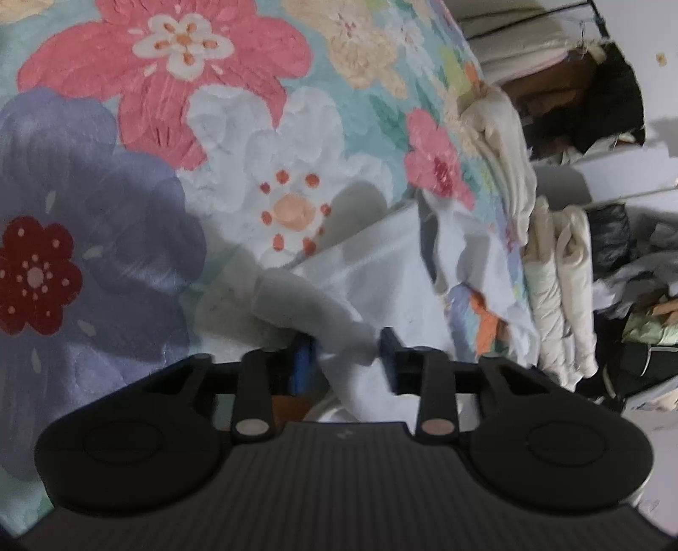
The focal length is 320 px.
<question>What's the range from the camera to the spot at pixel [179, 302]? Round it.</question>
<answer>approx. 13cm</answer>
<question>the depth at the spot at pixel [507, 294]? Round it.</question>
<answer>approx. 37cm</answer>
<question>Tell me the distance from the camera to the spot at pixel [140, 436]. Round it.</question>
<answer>approx. 5cm</answer>
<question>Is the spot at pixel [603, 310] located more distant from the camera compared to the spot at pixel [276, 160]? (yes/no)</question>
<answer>yes</answer>
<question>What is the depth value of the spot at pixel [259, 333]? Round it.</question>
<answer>approx. 15cm</answer>
